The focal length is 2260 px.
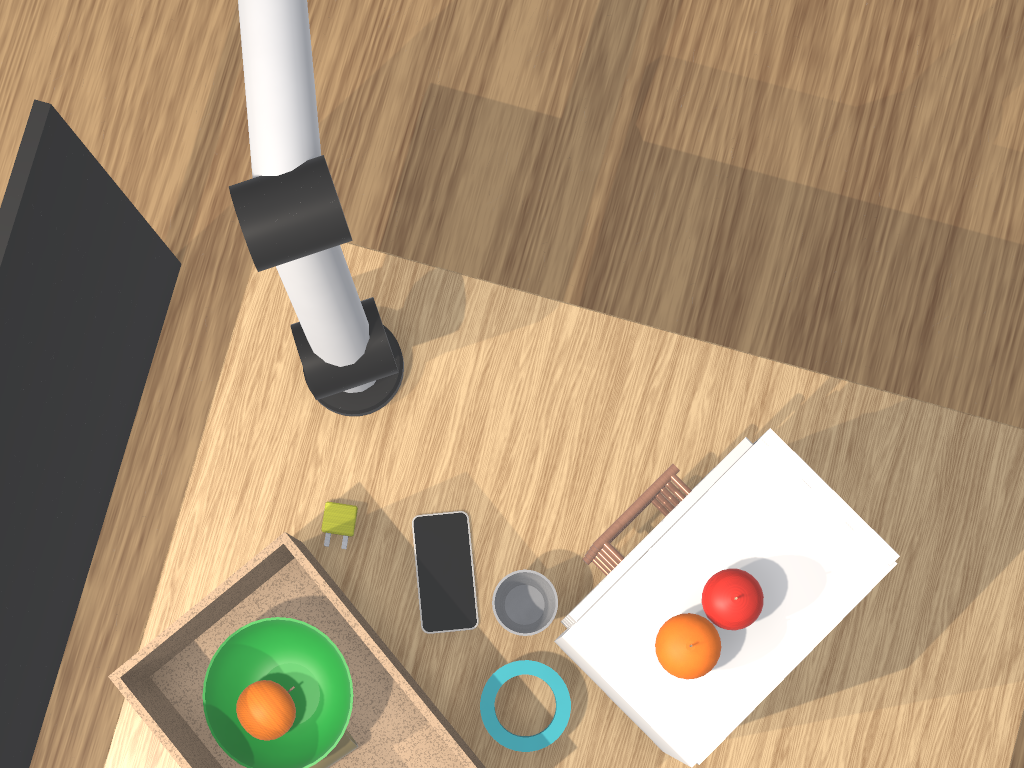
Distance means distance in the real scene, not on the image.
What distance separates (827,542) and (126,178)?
1623 millimetres

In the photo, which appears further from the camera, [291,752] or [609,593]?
[291,752]

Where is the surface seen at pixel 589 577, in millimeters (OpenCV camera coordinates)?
(97, 242, 2817)

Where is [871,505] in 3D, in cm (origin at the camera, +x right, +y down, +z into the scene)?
(45.1, 15.2, 282.9)

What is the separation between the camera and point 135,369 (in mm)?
3452

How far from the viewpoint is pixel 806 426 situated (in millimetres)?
2841

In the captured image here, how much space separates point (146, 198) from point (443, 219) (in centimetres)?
47.5

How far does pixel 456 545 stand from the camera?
281.4cm

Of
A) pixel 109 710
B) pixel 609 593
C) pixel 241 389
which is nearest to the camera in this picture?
pixel 609 593

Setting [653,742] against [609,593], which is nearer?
[609,593]

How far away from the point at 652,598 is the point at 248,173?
4.809 feet

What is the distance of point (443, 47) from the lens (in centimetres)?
362.8

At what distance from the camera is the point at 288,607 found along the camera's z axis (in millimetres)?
2809

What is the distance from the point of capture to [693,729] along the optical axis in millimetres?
2357

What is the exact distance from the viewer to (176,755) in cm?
257.2

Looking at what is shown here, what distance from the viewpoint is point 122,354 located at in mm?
3327

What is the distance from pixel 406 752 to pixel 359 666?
121 mm
